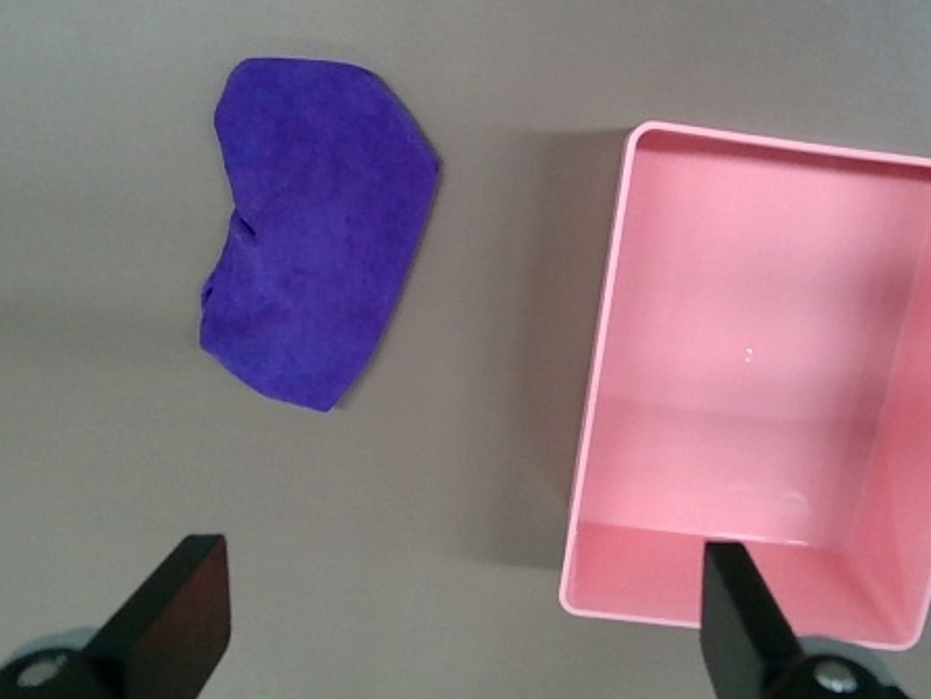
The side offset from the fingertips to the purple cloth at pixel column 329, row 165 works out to 12.2 centimetres left.
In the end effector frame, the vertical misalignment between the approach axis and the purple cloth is 8.1 centimetres up.
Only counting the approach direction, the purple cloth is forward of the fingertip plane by 40.5 centimetres.
